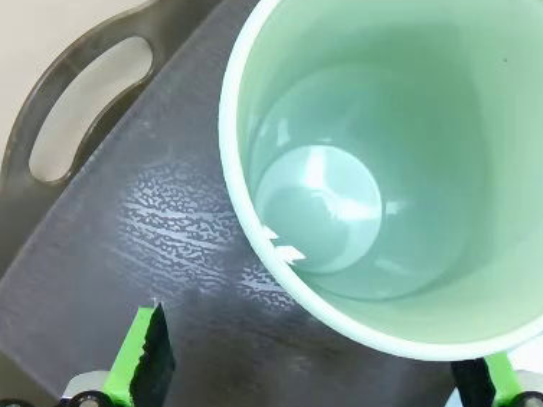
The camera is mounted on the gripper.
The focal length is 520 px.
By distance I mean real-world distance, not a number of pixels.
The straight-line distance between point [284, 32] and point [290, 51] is 0.015 metres.
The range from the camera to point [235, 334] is 0.244 metres.
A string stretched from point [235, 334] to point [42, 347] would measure 0.097 metres.
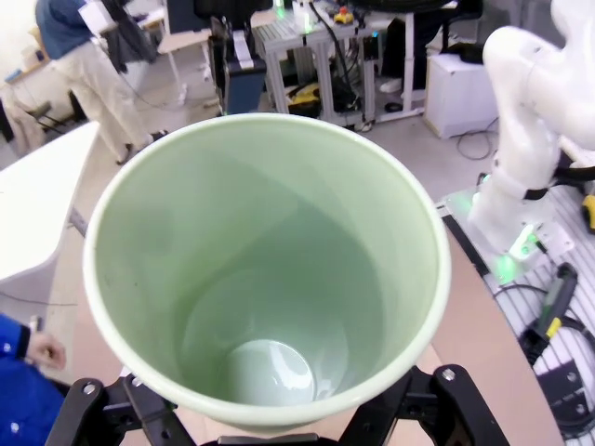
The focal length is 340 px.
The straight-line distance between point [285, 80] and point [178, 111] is 1.028 metres.
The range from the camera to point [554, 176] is 0.433 metres.
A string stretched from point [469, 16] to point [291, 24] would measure 1.273 metres.
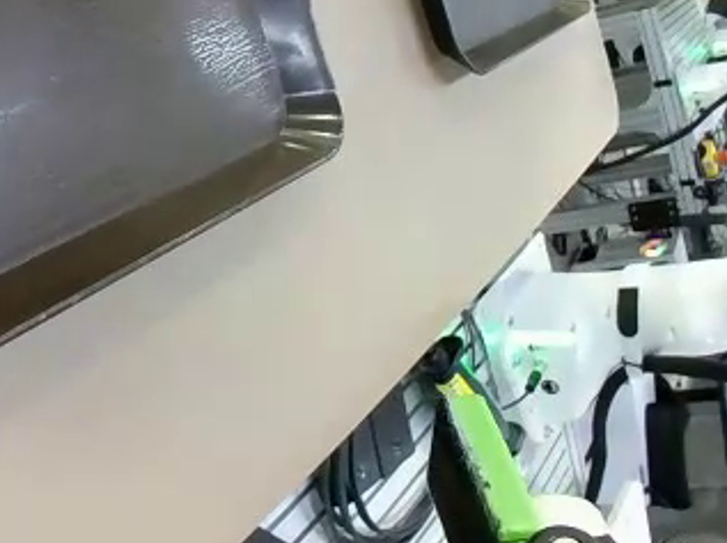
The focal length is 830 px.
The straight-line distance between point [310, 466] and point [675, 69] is 2.074 metres.
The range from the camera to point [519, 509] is 0.116 metres.
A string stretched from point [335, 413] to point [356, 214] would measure 0.124 metres.
